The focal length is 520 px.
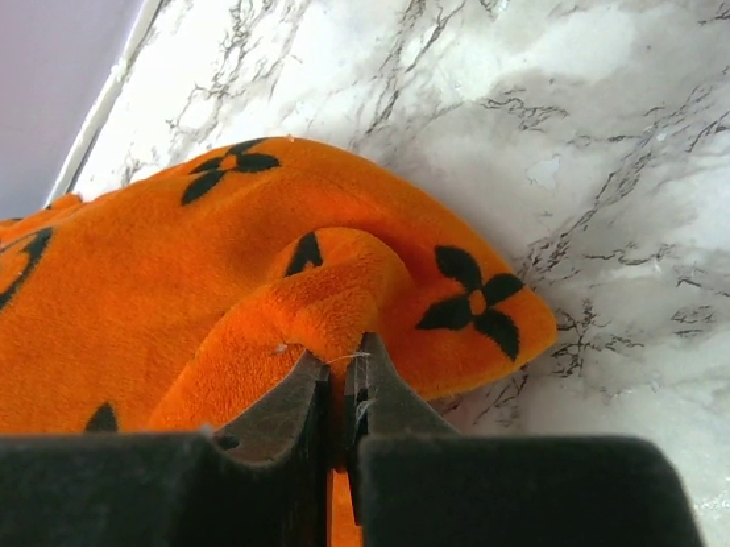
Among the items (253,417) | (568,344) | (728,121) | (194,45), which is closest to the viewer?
(253,417)

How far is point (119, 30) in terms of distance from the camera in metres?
0.484

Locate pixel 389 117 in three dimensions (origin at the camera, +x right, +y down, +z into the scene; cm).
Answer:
(1.4, -8.6, 28.7)

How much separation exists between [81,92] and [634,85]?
0.528m

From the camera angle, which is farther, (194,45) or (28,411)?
(194,45)

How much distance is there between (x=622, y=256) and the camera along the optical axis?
0.213 meters

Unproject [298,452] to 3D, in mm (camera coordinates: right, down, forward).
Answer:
(-9, 24, 69)

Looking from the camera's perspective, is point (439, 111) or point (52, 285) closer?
point (52, 285)

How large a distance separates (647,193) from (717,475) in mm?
113

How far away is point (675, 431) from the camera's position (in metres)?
0.204

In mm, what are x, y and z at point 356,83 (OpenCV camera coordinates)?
(-5, -110, 300)

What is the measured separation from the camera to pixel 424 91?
271 millimetres

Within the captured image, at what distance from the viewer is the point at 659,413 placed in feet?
0.682

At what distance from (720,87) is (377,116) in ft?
0.537

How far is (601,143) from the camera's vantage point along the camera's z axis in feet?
0.704

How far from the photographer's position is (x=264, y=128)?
35.9cm

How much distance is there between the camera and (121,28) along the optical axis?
48.2 centimetres

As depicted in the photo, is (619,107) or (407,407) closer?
(407,407)

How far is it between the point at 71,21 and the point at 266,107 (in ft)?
0.813

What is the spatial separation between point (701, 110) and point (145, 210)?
21.9cm

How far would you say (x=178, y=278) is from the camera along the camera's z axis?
0.652 ft

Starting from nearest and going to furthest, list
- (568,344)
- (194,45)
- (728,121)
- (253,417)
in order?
(253,417) → (728,121) → (568,344) → (194,45)

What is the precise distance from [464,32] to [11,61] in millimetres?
438
